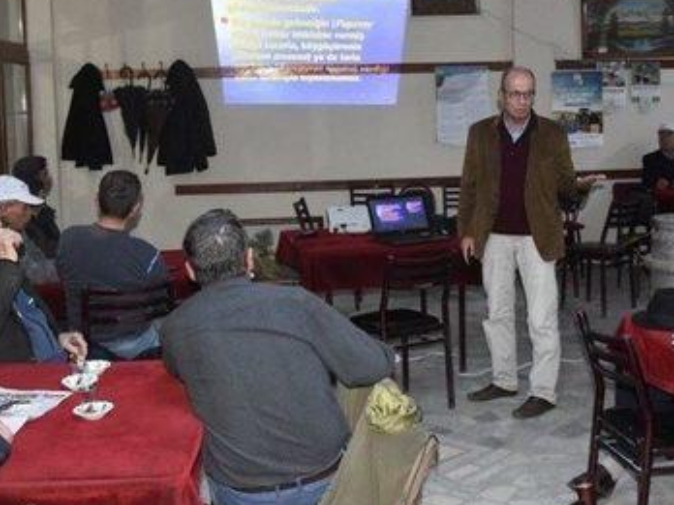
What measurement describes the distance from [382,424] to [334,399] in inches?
6.8

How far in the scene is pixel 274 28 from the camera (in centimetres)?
828

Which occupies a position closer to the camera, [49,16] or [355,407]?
[355,407]

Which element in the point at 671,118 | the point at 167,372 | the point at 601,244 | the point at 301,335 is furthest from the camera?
the point at 671,118

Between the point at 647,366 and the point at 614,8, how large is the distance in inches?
251

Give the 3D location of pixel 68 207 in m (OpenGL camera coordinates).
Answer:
(-2.39, 0.40, -8.64)

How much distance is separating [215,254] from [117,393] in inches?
23.4

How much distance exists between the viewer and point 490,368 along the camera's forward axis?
5566mm

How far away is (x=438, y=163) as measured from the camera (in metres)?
8.85

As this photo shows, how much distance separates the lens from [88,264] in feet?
12.9

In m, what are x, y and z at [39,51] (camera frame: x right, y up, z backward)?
(-2.57, 1.74, -8.36)

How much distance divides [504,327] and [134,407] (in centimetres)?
269

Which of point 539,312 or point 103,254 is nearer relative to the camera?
point 103,254

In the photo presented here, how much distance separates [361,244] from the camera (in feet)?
18.2

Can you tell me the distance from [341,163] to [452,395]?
4.16 m

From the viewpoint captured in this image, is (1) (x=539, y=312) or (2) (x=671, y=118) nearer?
(1) (x=539, y=312)

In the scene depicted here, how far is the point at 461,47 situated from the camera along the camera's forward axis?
8.69m

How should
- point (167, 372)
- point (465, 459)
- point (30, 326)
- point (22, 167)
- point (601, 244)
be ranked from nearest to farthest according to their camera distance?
point (167, 372), point (30, 326), point (465, 459), point (22, 167), point (601, 244)

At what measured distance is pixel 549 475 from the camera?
4036mm

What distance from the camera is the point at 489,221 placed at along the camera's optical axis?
475 cm

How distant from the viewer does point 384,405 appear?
2398 mm

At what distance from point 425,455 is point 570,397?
2817 mm

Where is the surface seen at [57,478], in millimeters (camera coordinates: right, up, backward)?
(-618, -500, -2157)
